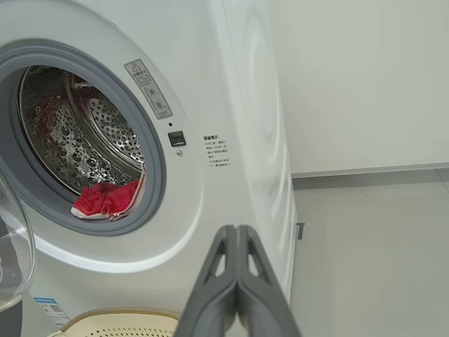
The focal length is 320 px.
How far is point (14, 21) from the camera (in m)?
0.389
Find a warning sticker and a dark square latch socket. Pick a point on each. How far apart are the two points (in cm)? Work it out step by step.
Warning sticker: pixel (135, 68), depth ≈ 38.5 cm
Dark square latch socket: pixel (175, 136), depth ≈ 42.2 cm
Offset across the image ≈ 8.6 cm
Depth offset = 42.2 - 38.5 = 3.7 cm
Straight-line distance = √(offset across the image² + depth offset²) = √(8.6² + 3.7²) = 9.4 cm
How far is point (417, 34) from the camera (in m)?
0.749
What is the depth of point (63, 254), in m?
0.613
